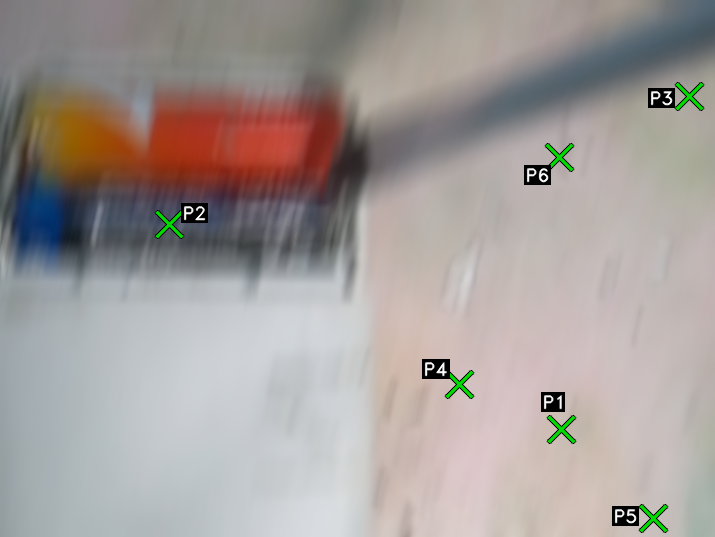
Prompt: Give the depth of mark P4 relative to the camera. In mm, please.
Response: About 105 mm

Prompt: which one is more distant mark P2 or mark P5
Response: Mark P5

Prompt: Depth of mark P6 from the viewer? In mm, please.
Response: About 116 mm

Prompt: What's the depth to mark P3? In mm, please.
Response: About 124 mm

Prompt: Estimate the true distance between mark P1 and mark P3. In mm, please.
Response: About 52 mm

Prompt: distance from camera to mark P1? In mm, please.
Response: About 109 mm

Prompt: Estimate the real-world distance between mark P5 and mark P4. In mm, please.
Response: About 37 mm

